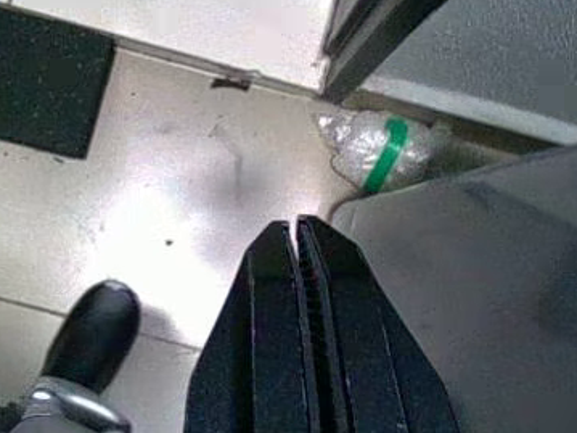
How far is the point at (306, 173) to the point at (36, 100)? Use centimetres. Approximately 28.6 centimetres
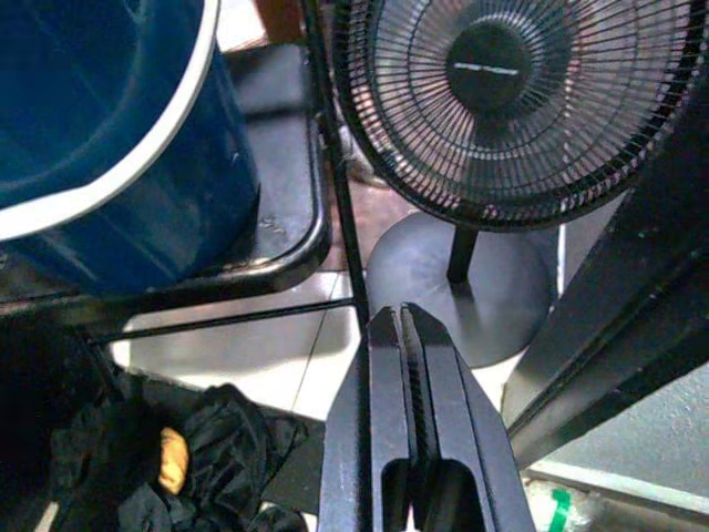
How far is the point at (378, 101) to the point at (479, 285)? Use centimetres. Approximately 43.3 centimetres
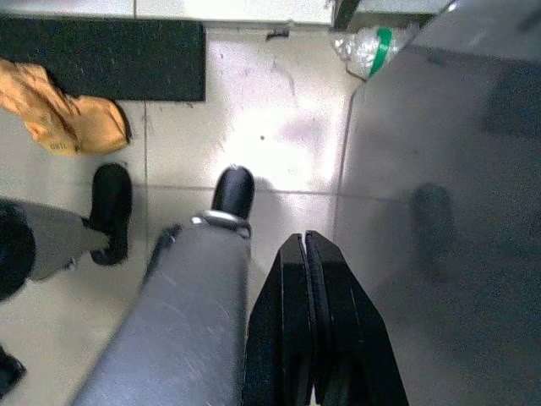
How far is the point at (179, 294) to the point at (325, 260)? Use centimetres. Approximately 8.9 centimetres
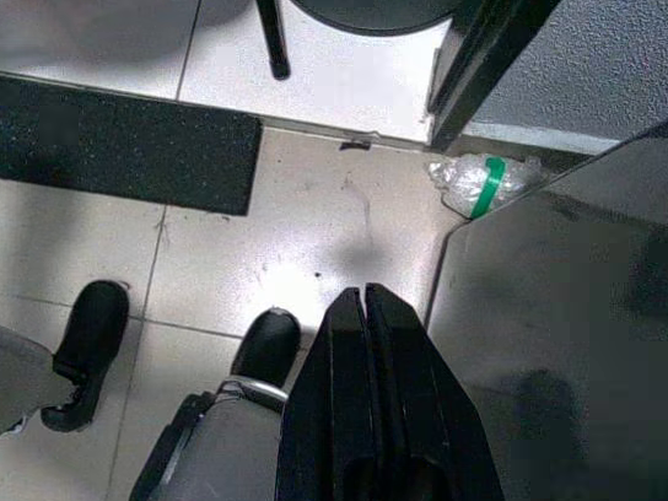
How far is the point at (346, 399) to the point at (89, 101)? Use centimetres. Approximately 67.5 centimetres
